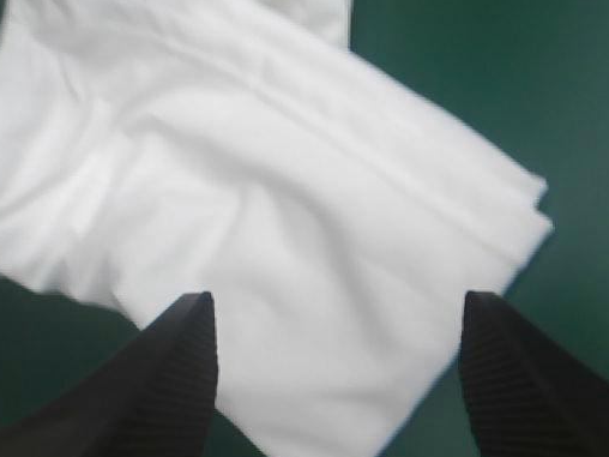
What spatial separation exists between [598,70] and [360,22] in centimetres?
11.3

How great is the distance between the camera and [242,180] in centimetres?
28.3

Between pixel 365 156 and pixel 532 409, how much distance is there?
0.186 meters

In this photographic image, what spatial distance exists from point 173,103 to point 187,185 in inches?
1.69

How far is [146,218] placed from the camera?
29.0cm

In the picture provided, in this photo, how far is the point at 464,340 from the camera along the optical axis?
11.8 centimetres

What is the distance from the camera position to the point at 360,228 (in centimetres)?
26.0

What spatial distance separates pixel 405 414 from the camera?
0.256 meters

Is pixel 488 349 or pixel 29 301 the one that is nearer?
pixel 488 349

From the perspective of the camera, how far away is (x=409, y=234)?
25.1 cm

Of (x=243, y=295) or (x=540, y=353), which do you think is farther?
(x=243, y=295)

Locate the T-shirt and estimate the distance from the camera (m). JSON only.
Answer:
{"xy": [257, 230], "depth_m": 0.275}

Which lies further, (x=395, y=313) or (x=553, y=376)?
(x=395, y=313)

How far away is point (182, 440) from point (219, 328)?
0.167 meters

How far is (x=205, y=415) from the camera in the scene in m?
0.118

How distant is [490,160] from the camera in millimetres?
247

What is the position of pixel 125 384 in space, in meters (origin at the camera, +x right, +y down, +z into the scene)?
(-0.025, 0.022, 0.087)

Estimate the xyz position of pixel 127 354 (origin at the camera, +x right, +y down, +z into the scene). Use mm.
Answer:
(-27, 19, 96)
